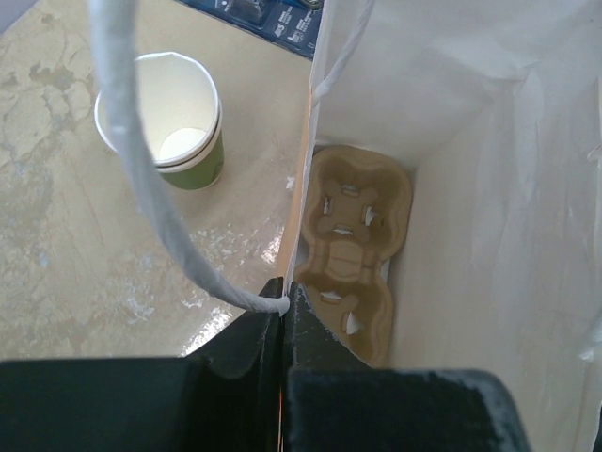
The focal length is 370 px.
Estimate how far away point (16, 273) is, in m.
0.358
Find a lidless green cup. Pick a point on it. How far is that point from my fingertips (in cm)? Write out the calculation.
Where the fingertips would meet: at (286, 289), depth ≈ 14.8 cm
Lidless green cup: at (179, 99), depth ≈ 30.4 cm
Ahead = object depth - fingertip depth = 30.4 - 14.8 = 15.6 cm
Right of the fingertips ≈ -9.8 cm
Down from the fingertips ≈ -13.2 cm
Distance = sqrt(ahead^2 + right^2 + down^2) = sqrt(15.6^2 + (-9.8)^2 + (-13.2)^2) = 22.7 cm
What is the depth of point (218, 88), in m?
0.405
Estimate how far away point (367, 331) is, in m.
0.339
